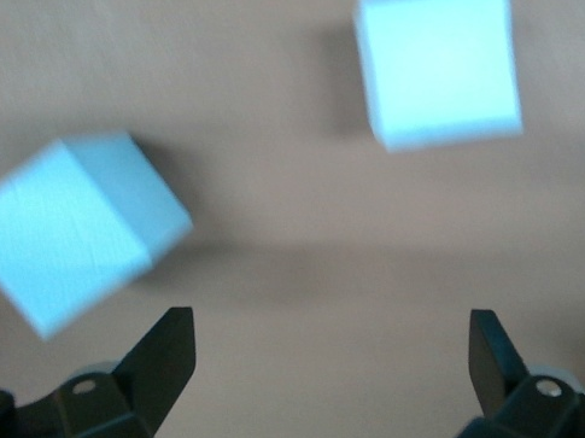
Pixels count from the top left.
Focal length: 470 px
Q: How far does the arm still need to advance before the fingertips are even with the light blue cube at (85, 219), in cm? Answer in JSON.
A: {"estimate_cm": 3.1}
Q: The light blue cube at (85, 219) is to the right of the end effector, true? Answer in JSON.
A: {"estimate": false}
